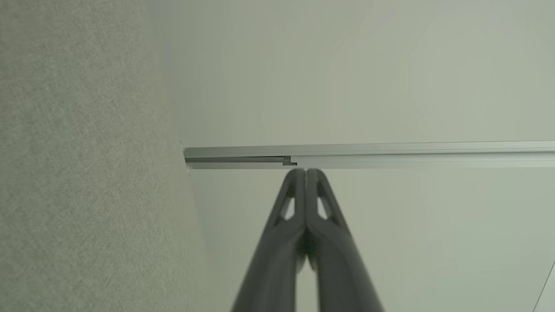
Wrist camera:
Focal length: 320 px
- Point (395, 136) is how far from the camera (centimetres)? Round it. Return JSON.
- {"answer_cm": 69}
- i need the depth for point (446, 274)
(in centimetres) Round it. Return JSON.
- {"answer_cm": 78}
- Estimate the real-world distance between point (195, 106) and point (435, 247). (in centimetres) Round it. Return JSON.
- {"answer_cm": 67}
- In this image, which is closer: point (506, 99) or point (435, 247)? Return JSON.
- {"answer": "point (506, 99)"}
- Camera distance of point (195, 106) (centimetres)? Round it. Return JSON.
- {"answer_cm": 72}
